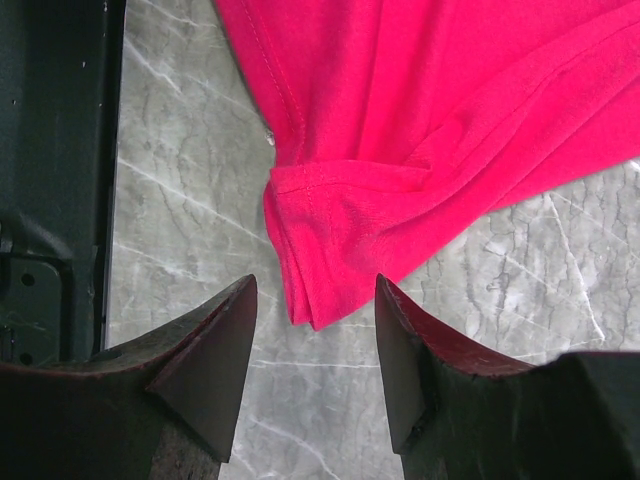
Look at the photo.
[INFO] the spot at pixel (118, 231) z distance from camera: 8 inches
[INFO] measured depth of the spot at pixel (347, 279): 7 inches
[INFO] depth of the spot at pixel (471, 106): 7 inches
